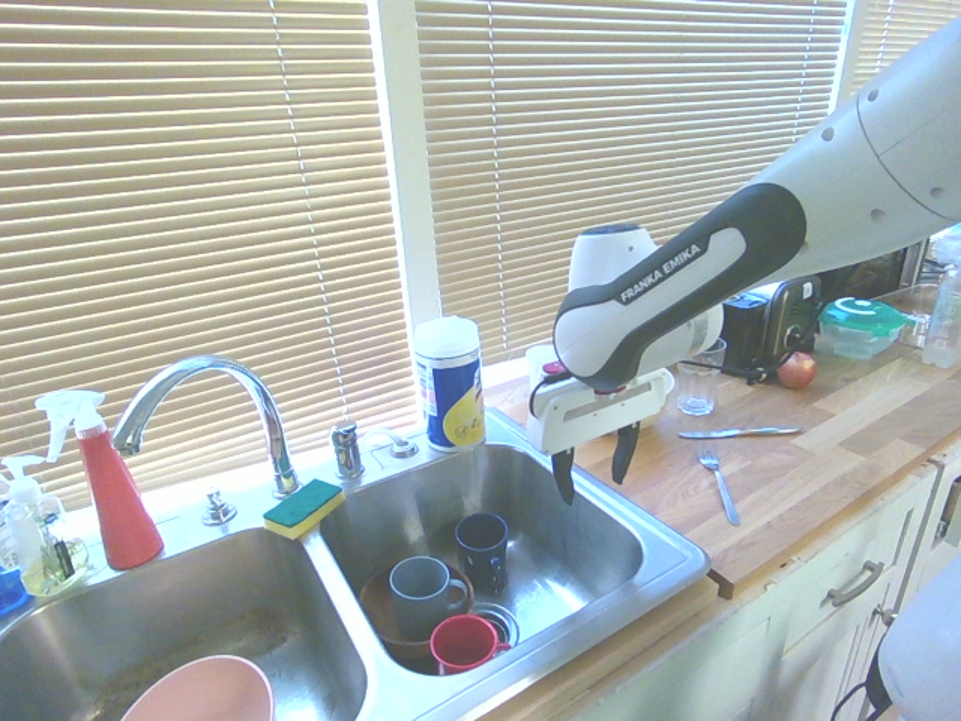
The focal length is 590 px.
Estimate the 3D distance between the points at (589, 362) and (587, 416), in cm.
18.5
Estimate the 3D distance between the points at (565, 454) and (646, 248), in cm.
26.4
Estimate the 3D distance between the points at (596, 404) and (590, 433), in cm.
3.7
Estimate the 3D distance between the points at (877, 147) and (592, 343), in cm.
24.9
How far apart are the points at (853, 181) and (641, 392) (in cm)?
40.2
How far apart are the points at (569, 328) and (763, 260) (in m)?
0.18
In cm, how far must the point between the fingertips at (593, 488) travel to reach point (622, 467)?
4.7
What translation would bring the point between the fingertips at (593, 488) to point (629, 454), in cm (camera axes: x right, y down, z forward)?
4.7, -4.7, -0.4
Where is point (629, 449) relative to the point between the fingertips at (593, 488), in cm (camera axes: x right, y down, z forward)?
4.6, -5.3, -0.7
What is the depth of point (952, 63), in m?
0.34
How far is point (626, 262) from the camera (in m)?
0.62
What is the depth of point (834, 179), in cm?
39.1
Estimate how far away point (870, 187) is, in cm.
37.9
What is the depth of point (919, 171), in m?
0.36
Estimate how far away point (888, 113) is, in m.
0.36
